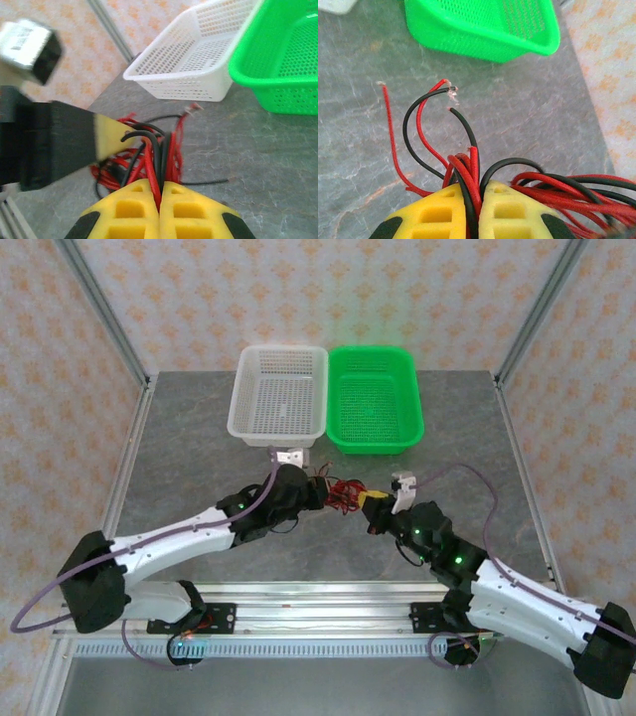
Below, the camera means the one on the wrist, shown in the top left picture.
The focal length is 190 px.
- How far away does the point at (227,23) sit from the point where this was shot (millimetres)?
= 557
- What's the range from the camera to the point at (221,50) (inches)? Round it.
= 21
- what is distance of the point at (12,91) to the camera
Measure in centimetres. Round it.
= 12
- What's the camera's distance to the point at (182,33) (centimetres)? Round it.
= 60
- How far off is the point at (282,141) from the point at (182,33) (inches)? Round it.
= 18
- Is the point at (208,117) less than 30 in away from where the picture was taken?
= yep
